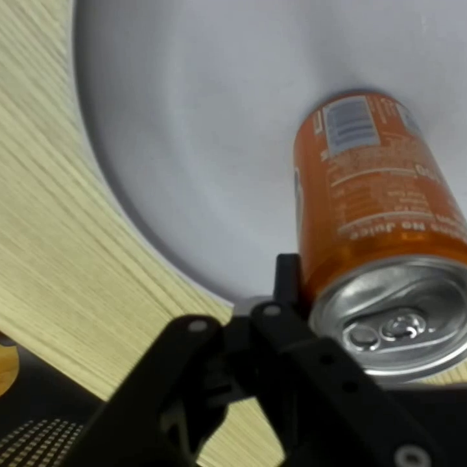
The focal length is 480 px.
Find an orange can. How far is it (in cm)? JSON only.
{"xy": [395, 264], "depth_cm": 11.9}
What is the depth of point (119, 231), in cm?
24.1
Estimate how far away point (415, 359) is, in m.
0.141
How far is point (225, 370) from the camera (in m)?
0.117
